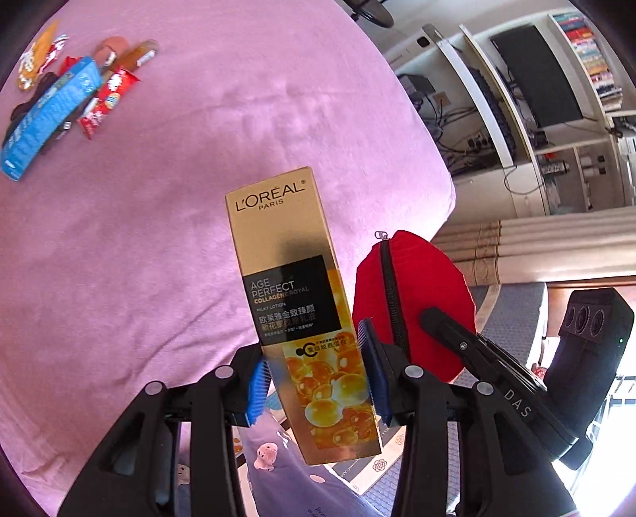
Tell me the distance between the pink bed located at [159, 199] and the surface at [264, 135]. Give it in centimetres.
16.1 centimetres
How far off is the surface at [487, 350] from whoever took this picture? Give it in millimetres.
114 millimetres
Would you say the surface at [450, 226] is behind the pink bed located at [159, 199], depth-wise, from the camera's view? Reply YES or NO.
YES
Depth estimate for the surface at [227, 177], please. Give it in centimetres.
26.9 centimetres
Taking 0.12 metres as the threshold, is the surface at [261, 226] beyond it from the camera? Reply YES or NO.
NO
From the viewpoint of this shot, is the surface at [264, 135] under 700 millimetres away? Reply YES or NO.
YES
